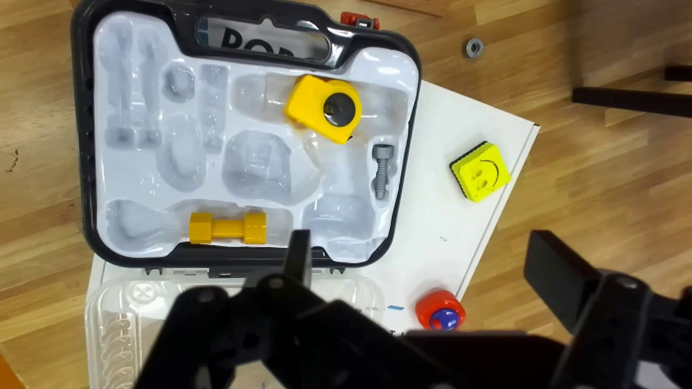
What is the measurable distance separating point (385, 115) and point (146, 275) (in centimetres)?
28.0

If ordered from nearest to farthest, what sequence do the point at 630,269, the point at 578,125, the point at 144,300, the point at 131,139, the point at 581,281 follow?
the point at 581,281, the point at 131,139, the point at 144,300, the point at 578,125, the point at 630,269

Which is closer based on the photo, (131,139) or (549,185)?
(131,139)

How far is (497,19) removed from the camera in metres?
0.521

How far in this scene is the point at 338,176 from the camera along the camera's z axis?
16.12 inches

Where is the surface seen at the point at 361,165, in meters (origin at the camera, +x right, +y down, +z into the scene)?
(0.015, -0.031, 0.386)

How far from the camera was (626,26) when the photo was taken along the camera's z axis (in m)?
0.566

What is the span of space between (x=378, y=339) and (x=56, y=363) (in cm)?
63.8

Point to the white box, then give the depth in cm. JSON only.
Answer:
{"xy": [213, 178], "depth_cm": 35.1}

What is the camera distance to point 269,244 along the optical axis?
382 millimetres

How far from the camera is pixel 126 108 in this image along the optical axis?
1.070 feet

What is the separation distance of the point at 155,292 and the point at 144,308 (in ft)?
0.107

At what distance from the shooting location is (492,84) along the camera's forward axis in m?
0.550

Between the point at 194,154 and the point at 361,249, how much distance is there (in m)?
0.186

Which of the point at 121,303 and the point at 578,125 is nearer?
the point at 121,303

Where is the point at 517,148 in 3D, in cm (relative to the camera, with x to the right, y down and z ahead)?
(19.9, -5.6, 46.0)

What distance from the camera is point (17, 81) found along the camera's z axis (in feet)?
1.399

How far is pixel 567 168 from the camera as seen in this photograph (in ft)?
2.056
